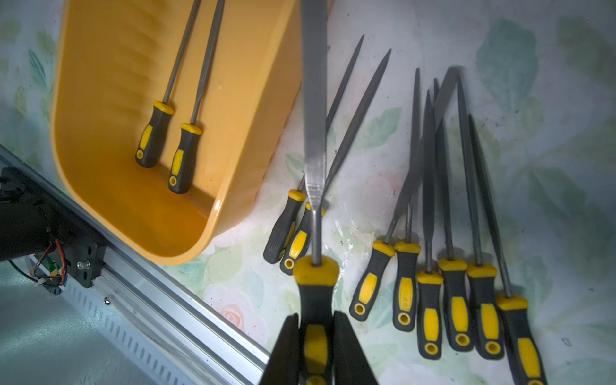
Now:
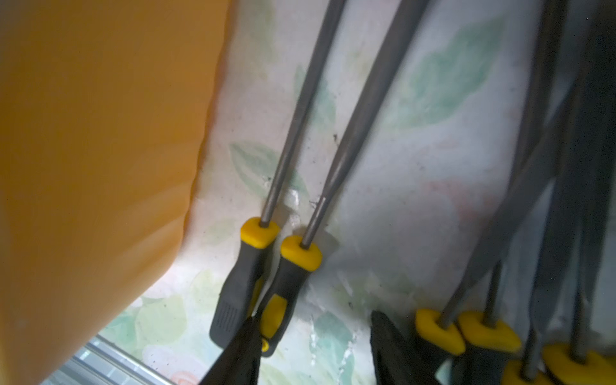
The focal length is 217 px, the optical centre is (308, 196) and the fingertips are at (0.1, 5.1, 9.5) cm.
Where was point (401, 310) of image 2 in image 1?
[368, 243]
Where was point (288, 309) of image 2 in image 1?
[307, 239]
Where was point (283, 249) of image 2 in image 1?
[307, 205]
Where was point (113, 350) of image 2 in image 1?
[182, 291]
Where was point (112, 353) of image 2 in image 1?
[181, 294]
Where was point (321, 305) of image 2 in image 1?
[325, 244]
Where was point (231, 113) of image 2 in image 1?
[287, 140]
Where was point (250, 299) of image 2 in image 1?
[288, 233]
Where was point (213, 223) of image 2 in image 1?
[270, 196]
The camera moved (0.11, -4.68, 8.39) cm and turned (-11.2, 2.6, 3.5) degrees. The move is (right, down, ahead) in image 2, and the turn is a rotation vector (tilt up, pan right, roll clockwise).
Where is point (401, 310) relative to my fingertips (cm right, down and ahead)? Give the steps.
In image 1: (368, 243)
Lens distortion: small
With the camera's turn undone = (368, 243) rotated by (11.2, -2.6, -3.5) degrees = (358, 196)
Parallax in y = 196 - 310 = -114 px
Pixels from centre = 196 - 196 = 0 px
Depth = (focal length · move down - pixels from centre · move ahead) / parallax = (217 · (-4.68) - 0 · 8.39) / (-114) = (-1015.56 - 0) / (-114) = -1015.56 / (-114) = 8.9 cm
Right of the camera ≈ 3.9 cm
Down from the camera ≈ 4.4 cm
From the fingertips = (right, down, depth) - fingertips = (3.9, 4.4, 8.9) - (0.1, 5.1, 9.5) = (3.8, -0.7, -0.6) cm
Is that point where the fingertips would close? maybe
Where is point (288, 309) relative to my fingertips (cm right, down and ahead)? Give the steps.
In image 1: (307, 239)
Lens distortion: small
With the camera's turn undone = (307, 239) rotated by (11.2, -2.6, -3.5) degrees = (299, 196)
Parallax in y = 196 - 309 = -113 px
Pixels from centre = 196 - 196 = 0 px
Depth = (focal length · move down - pixels from centre · move ahead) / parallax = (217 · (-4.68) - 0 · 8.39) / (-113) = (-1015.56 - 0) / (-113) = -1015.56 / (-113) = 9.0 cm
Right of the camera ≈ -0.8 cm
Down from the camera ≈ 4.4 cm
From the fingertips = (right, down, depth) - fingertips = (-0.8, 4.4, 9.0) - (0.1, 5.1, 9.5) = (-0.9, -0.7, -0.5) cm
Is that point where the fingertips would close? yes
